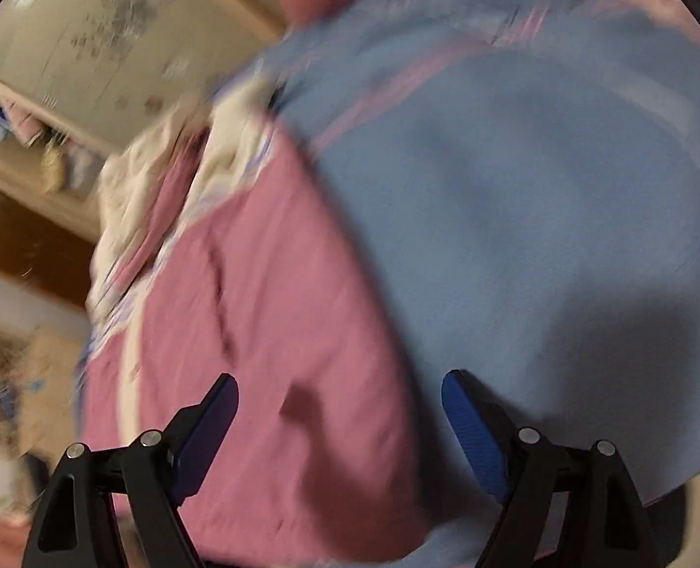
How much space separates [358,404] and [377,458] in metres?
0.02

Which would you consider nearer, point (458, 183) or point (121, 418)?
point (458, 183)

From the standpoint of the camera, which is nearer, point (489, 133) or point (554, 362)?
point (554, 362)

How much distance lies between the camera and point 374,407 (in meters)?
0.10

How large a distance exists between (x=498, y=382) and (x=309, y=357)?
77mm

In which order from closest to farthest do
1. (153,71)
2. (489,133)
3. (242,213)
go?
(489,133) → (242,213) → (153,71)

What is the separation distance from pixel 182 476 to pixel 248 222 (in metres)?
0.16

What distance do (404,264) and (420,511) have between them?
9.9 cm

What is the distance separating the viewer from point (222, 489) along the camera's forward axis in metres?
0.13

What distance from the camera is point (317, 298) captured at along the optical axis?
13.3 cm

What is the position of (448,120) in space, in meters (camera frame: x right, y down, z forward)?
(0.054, -0.090, 0.141)

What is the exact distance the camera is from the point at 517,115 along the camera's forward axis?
117 millimetres

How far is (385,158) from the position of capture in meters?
0.15

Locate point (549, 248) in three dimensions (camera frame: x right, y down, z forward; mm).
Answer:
(72, -14, 91)

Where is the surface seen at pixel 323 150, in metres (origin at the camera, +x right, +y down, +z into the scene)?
(-0.018, -0.094, 0.198)

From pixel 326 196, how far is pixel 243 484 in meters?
0.16

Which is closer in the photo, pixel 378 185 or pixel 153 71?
pixel 378 185

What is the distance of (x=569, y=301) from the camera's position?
0.264ft

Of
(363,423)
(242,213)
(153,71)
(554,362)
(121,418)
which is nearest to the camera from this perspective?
(554,362)

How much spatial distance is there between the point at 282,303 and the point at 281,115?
0.24 m

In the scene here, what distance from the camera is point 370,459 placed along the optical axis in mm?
94

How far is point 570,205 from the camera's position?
0.09 metres

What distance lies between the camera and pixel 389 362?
0.11 meters
